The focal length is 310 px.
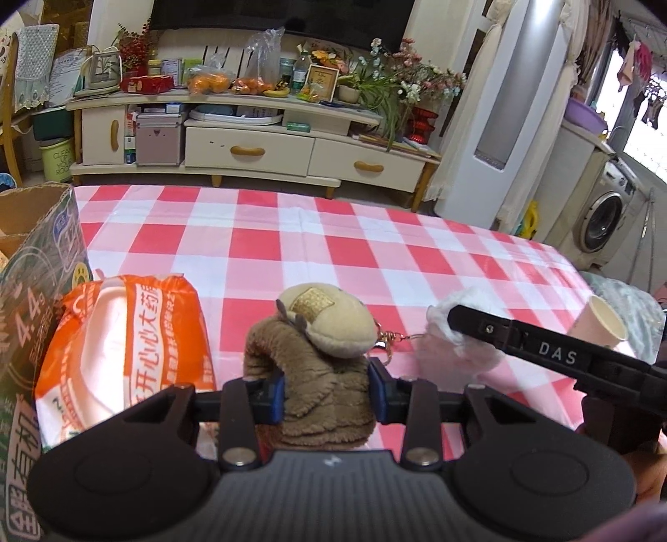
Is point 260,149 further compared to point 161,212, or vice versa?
point 260,149

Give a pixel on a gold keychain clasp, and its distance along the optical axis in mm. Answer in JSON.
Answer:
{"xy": [388, 340], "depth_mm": 238}

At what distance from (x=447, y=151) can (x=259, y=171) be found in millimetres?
804

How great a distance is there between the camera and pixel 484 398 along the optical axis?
3.18 inches

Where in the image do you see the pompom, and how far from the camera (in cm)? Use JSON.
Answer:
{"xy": [455, 342], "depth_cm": 20.0}

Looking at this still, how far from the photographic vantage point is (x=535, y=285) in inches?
14.89

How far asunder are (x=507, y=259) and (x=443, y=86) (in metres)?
1.110

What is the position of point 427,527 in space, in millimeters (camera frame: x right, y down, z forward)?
(17, 42, 42)

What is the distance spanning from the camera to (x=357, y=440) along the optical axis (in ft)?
0.385

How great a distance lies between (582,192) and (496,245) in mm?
1400

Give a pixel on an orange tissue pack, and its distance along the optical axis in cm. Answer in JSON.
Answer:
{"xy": [125, 355], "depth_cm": 10.9}

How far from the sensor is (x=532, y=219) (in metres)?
1.517

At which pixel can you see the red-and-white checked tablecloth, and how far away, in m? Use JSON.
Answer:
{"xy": [334, 250], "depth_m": 0.318}

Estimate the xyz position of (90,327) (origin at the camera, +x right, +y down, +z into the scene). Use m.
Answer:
(-0.108, 0.016, 0.108)

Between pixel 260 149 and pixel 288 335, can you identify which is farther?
pixel 260 149

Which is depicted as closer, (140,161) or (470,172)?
(140,161)

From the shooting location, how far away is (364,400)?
0.119 metres

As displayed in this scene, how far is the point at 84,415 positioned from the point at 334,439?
0.104 meters

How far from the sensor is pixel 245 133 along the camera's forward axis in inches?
40.00

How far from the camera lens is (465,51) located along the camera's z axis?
1064mm

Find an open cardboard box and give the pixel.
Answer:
(38,259)

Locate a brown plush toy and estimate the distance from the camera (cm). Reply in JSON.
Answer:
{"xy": [317, 375], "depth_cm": 11.7}

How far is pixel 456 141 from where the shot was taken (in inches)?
45.38
